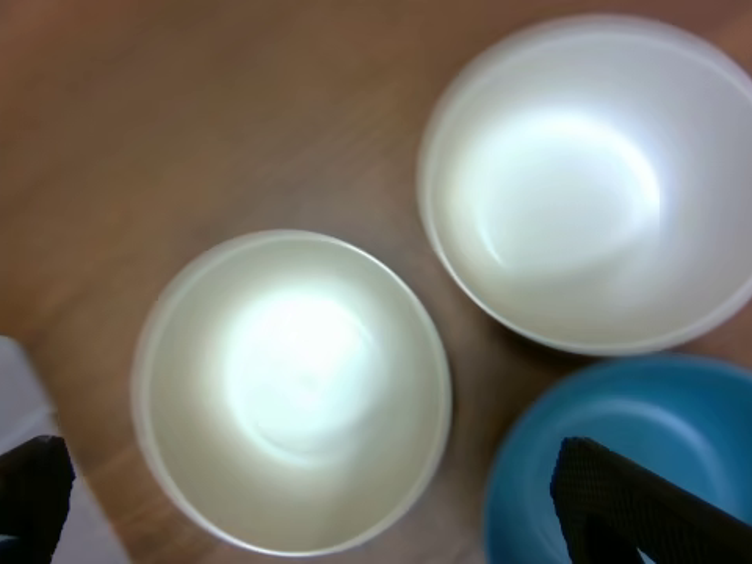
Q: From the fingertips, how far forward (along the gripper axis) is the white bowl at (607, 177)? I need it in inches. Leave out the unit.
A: 9.3
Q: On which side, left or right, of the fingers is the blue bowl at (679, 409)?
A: right
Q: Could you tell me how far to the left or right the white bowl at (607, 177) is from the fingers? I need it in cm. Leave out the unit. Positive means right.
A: 18.3
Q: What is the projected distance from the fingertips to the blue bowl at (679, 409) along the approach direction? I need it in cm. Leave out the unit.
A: 15.7
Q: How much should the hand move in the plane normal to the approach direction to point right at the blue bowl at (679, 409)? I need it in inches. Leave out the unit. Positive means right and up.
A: 8.3, -4.4
